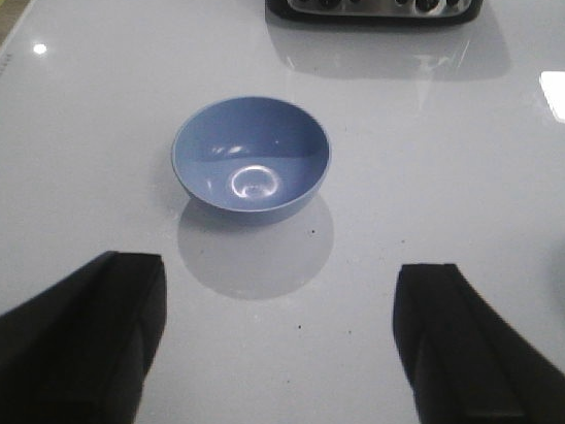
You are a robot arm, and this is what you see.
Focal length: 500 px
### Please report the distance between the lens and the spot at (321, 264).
About 42.4 centimetres

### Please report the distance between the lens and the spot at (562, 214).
About 45.3 centimetres

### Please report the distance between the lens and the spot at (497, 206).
About 45.8 centimetres

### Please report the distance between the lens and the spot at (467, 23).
About 62.4 centimetres

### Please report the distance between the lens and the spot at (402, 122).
About 52.0 centimetres

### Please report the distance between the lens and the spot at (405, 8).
About 58.1 centimetres

